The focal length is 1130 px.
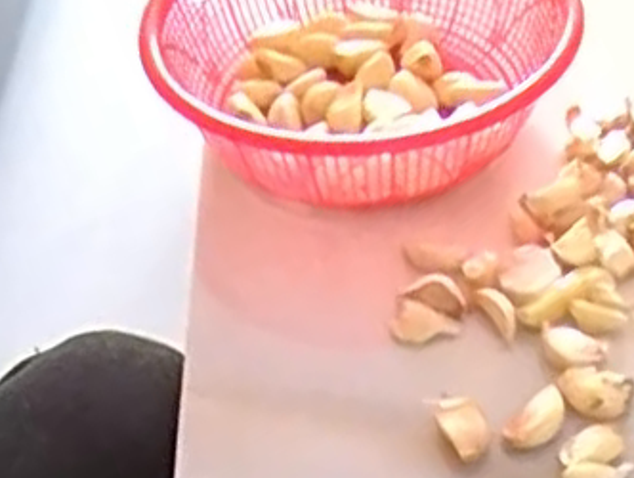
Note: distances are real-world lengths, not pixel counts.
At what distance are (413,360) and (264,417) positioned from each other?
0.06m

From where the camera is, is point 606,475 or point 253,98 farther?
point 253,98

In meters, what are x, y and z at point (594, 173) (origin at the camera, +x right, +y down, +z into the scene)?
(0.110, -0.026, 0.444)

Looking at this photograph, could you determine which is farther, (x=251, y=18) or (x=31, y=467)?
(x=251, y=18)

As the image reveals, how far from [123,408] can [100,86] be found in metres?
1.04

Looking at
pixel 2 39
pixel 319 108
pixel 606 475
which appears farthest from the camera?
pixel 2 39

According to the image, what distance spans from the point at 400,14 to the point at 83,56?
0.94 metres

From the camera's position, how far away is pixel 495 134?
0.44 meters

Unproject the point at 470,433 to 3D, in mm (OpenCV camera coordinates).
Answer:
(50, 63, 370)

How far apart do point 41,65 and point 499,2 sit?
92.3 cm

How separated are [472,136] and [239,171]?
0.10 m

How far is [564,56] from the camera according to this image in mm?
429

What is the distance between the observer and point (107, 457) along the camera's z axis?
431mm

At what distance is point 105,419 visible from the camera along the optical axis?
42.2 centimetres

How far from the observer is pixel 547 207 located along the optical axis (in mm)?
432

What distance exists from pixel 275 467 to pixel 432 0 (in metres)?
0.25

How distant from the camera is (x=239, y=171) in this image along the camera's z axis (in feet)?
1.51

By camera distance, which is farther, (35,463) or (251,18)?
(251,18)

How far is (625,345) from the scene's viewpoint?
0.40m

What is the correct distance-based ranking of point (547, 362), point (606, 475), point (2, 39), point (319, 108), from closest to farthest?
point (606, 475), point (547, 362), point (319, 108), point (2, 39)

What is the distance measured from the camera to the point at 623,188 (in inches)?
17.35

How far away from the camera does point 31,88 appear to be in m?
1.31

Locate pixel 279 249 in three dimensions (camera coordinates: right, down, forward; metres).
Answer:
(-0.015, 0.004, 0.454)
